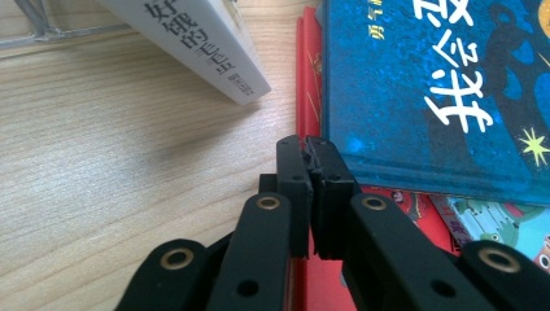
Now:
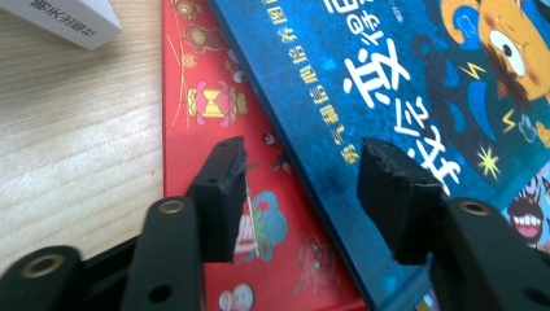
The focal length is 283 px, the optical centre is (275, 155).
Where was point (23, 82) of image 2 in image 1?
[188, 132]
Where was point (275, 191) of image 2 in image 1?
hidden
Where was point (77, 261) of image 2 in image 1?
on the gripper
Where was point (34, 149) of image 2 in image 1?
[192, 193]
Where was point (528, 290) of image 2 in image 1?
on the gripper
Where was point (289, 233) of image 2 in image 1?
hidden
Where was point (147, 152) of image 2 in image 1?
hidden
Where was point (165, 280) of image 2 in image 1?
on the gripper
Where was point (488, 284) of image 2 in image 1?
on the gripper
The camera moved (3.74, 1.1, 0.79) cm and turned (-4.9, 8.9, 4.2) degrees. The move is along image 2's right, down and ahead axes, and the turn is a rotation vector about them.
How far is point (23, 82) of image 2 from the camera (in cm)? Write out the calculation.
Match in image 1: (188, 132)
Lens distortion: small
Corrected for the turn = (188, 132) rotated by (4.9, -8.9, -4.2) degrees = (133, 114)
Disparity in x = 133 - 23 = 110 px
Pixels from centre = 133 - 275 = -142 px
Depth = (focal length * move right - pixels from centre * move ahead) / disparity = (283 * 3.74 - (-142) * 0.79) / 110 = (1058.42 - (-112.18)) / 110 = 1170.6 / 110 = 10.6 cm
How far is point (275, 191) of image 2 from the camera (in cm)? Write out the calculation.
Match in image 1: hidden, so can't triangulate
Depth ~ 12.1 cm
